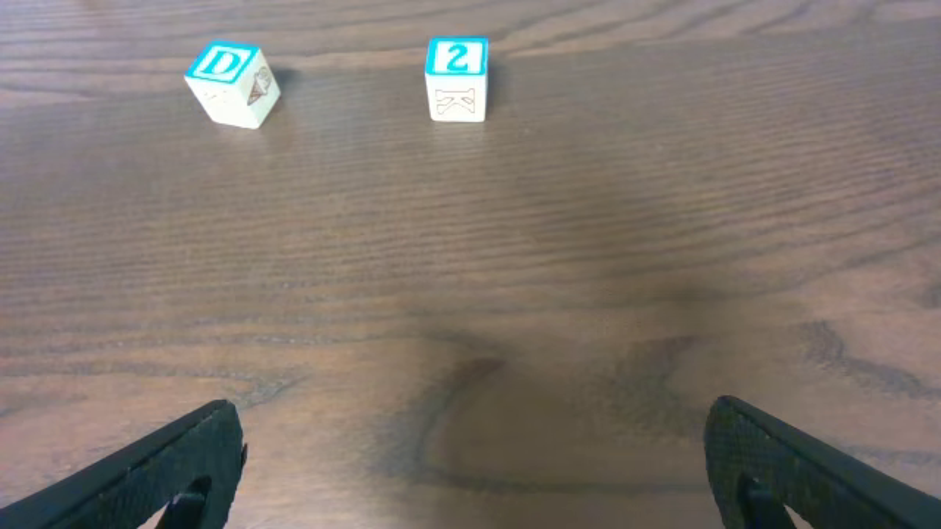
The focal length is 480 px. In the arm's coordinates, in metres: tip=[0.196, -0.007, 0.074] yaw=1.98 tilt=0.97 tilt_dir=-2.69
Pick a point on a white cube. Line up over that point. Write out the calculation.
White cube: pixel (230, 78)
Spot straight below the gripper: (477, 486)
Error right in the image ~ -0.124 m
Error up in the image ~ 0.180 m
Image right, in the arm's axes = (cos(yaw), sin(yaw)) = (cos(1.98), sin(1.98)) = (-0.398, 0.917)
Image up, in the arm's axes = (-sin(yaw), cos(yaw)) = (-0.917, -0.398)
Move = error right * image right + error up * image up = -0.124 * (-0.398, 0.917) + 0.180 * (-0.917, -0.398) = (-0.116, -0.185) m
New position = tip + move = (0.196, -0.007) + (-0.116, -0.185) = (0.080, -0.192) m
Length of the move = sqrt((-0.116)**2 + (-0.185)**2) = 0.218 m
Already lined up (within 0.02 m)? 0.218 >= 0.02, so no
